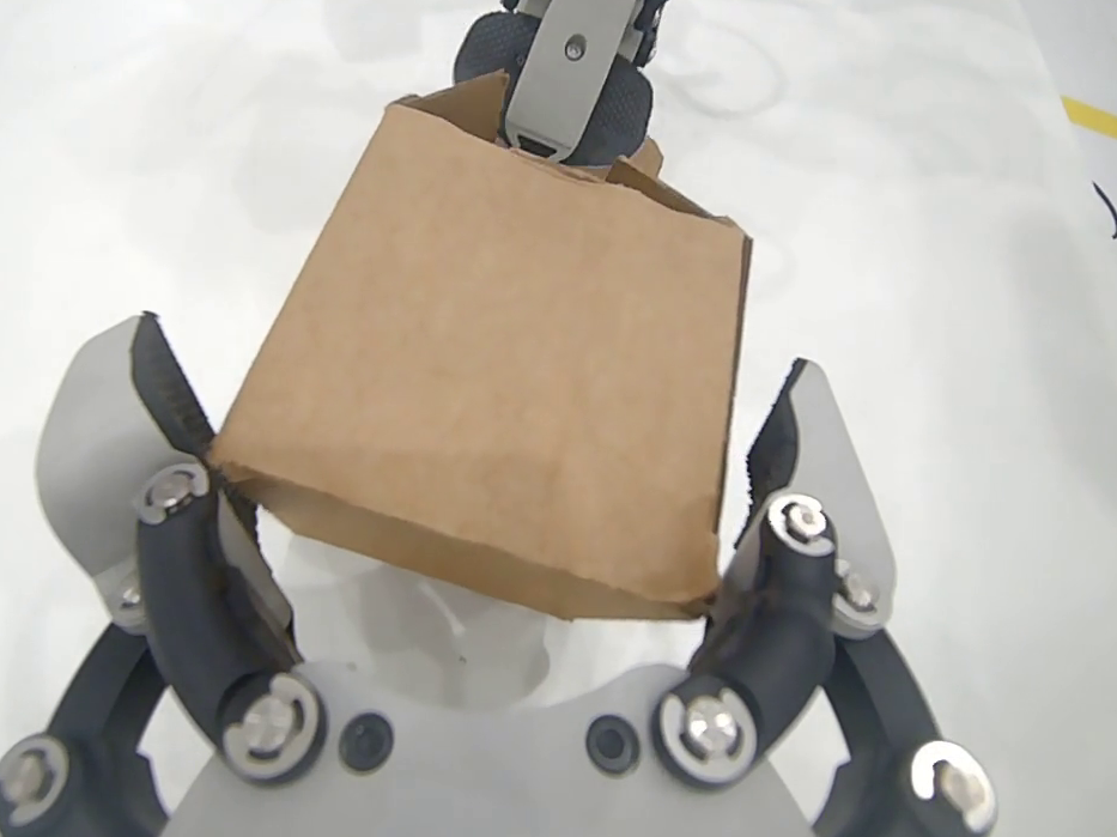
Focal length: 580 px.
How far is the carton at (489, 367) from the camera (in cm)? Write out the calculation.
True span ≈ 7.9 cm
Endpoints: (290, 293), (724, 455)
Span in the image = √((724 − 290)² + (455 − 293)²) = 463 px
Distance from the camera = focal length × true span / span in the image = 580 × 7.9 / 463 = 9.9 cm
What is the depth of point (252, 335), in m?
0.175
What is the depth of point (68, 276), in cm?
17.3
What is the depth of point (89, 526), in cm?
7.6
